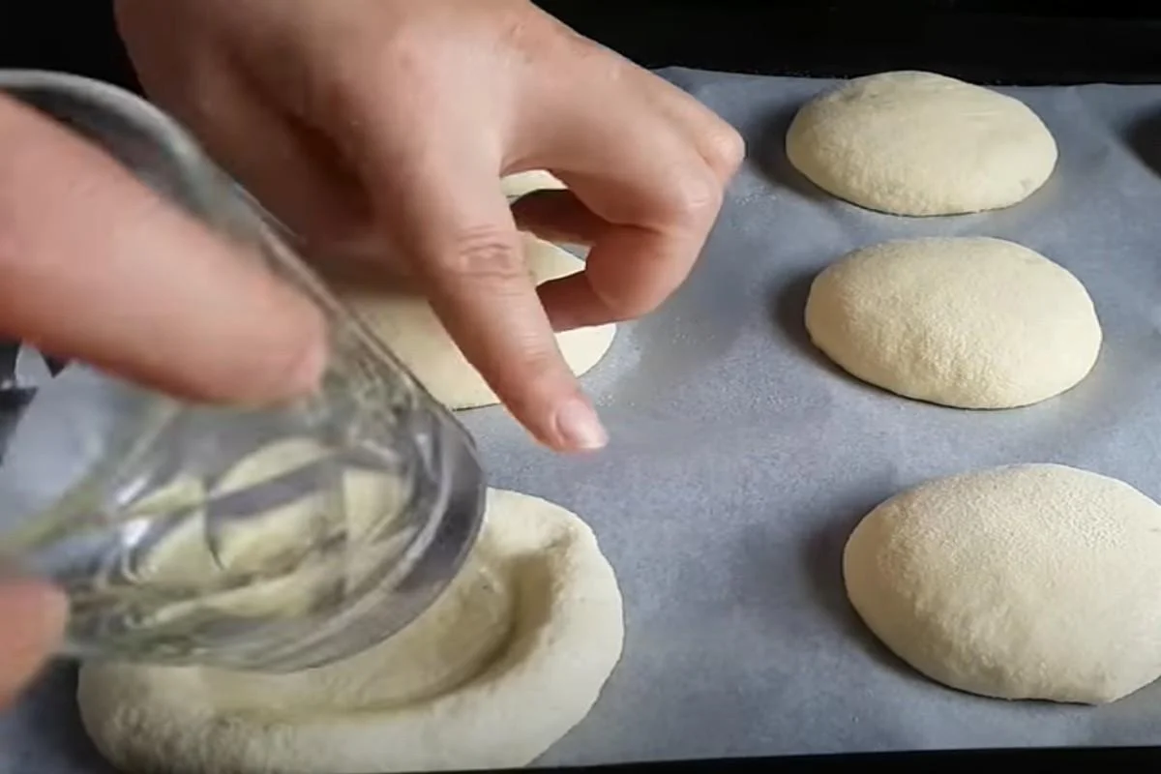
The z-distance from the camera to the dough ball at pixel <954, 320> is 65cm.
